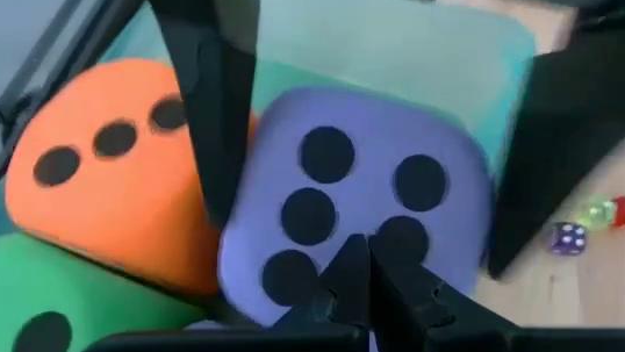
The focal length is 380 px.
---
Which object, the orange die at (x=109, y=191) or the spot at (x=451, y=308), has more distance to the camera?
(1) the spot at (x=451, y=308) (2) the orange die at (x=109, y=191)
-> (2)
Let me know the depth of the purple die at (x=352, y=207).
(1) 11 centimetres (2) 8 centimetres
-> (1)
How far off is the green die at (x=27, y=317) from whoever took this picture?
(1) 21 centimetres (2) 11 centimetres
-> (2)
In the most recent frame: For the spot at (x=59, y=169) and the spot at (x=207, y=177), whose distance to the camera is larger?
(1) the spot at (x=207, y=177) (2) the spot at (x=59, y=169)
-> (2)
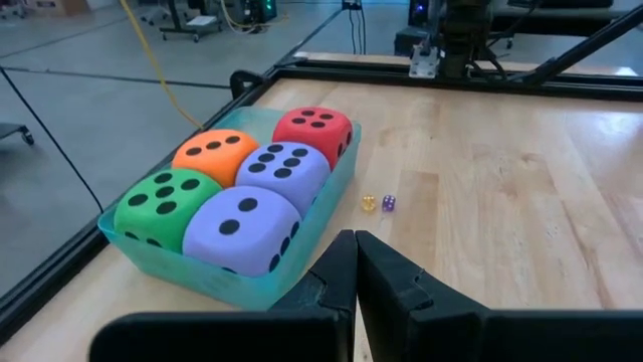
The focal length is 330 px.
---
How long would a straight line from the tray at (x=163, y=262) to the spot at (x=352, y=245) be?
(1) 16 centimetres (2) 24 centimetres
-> (2)
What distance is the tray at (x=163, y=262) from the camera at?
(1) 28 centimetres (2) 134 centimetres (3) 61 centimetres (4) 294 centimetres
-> (1)
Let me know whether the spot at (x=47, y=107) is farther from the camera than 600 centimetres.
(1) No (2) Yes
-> (1)
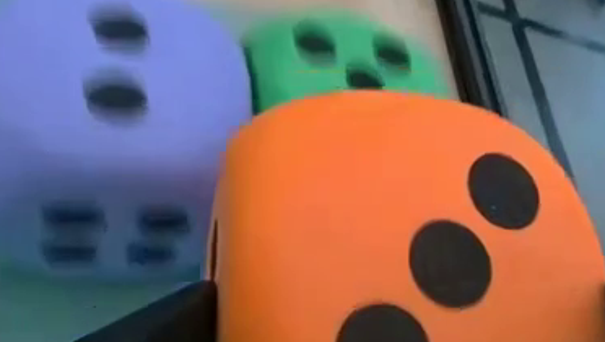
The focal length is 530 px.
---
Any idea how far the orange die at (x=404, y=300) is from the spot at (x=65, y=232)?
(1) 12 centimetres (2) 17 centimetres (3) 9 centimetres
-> (1)
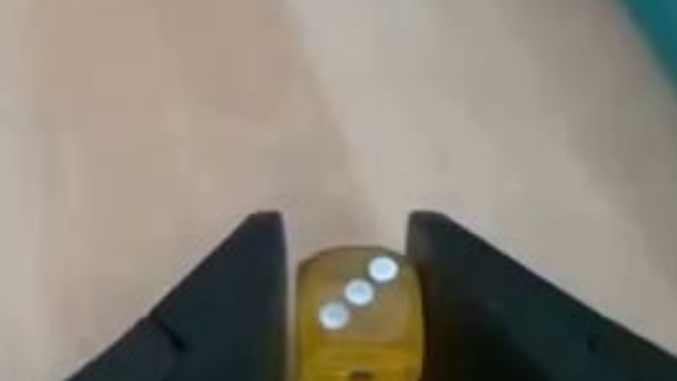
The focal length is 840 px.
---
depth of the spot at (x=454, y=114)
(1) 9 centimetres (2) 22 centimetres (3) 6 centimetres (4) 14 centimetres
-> (4)
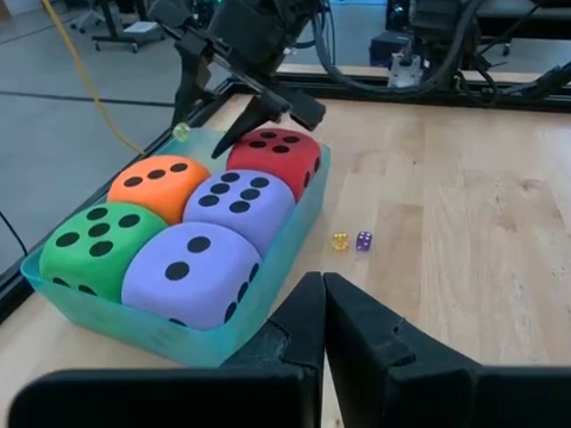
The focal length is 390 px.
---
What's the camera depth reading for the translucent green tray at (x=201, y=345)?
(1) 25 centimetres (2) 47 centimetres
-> (1)
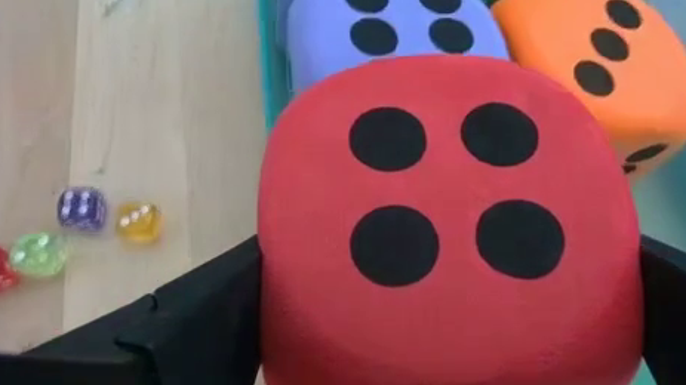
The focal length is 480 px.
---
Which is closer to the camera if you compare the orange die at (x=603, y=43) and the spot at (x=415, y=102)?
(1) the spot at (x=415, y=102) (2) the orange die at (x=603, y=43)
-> (1)
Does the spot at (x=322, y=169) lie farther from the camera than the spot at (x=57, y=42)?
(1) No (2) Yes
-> (1)
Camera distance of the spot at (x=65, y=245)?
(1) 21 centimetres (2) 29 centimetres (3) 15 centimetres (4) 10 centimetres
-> (1)
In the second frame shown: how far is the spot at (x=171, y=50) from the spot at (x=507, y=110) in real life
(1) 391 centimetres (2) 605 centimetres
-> (1)
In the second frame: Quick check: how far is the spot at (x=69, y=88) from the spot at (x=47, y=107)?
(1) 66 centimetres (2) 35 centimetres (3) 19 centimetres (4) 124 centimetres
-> (2)
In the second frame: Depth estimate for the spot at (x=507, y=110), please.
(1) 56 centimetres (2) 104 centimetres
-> (1)
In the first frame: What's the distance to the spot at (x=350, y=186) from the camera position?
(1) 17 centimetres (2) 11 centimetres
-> (2)
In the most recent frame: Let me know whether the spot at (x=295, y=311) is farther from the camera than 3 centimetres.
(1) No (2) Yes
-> (2)
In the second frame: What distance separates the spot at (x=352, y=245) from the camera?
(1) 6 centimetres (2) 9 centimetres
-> (2)
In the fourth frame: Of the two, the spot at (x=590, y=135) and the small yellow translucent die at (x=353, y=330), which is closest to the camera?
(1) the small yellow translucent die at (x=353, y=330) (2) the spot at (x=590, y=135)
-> (1)
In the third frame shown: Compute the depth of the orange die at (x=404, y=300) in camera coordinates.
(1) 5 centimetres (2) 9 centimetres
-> (2)
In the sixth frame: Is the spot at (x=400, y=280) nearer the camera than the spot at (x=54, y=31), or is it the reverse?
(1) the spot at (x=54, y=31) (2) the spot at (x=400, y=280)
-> (2)
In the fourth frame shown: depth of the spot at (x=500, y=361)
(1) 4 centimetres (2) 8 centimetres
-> (2)
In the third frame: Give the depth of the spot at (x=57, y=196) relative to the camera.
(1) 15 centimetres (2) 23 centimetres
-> (1)
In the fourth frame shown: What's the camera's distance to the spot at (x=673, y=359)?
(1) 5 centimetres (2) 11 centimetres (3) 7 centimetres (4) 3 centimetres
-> (3)
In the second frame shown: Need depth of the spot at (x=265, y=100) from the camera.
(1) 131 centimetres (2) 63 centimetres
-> (2)
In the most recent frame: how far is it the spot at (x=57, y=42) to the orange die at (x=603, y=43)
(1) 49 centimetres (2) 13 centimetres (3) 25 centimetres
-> (3)
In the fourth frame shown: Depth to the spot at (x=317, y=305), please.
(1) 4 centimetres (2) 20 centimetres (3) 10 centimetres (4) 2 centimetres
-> (3)
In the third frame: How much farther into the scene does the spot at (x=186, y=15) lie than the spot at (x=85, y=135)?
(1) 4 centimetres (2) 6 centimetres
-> (1)
